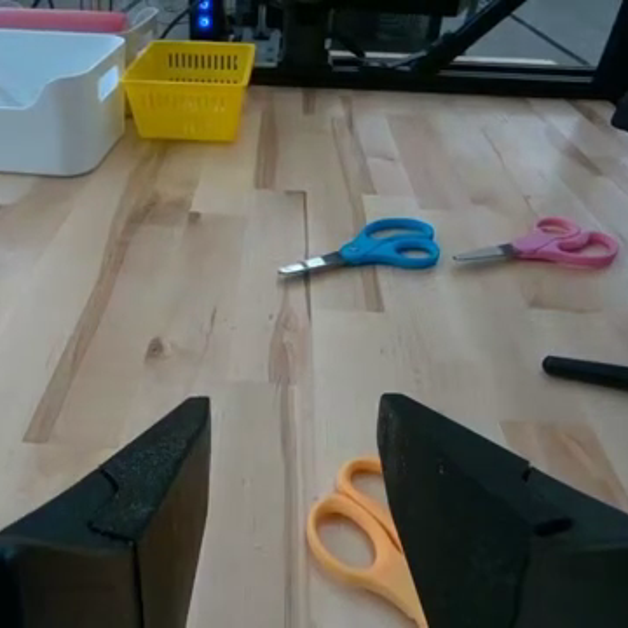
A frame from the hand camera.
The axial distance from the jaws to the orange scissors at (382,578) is six centimetres.
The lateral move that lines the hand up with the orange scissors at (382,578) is four centimetres right.
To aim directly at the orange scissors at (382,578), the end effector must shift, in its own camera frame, down.
